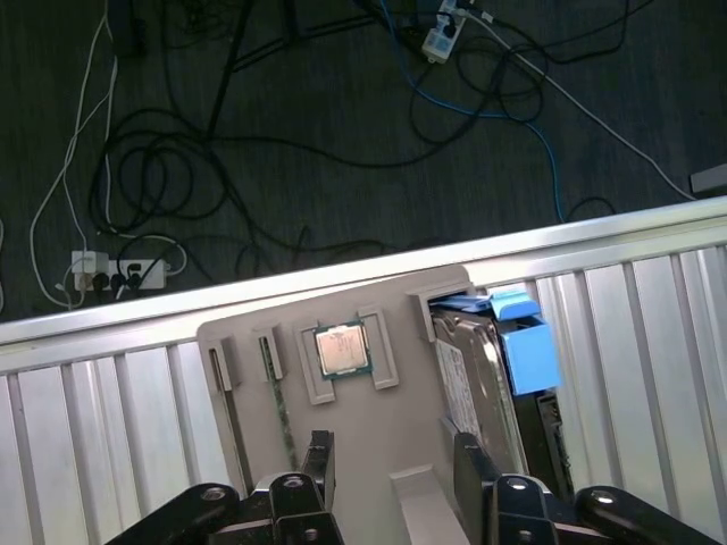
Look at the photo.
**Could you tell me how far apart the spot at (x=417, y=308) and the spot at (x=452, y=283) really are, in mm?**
35

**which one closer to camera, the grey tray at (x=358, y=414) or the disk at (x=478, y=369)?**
disk

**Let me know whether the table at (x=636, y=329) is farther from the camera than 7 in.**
Yes

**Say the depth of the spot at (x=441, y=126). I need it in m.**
1.154

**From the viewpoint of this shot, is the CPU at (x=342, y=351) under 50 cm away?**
Yes

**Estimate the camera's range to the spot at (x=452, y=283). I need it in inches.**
12.9

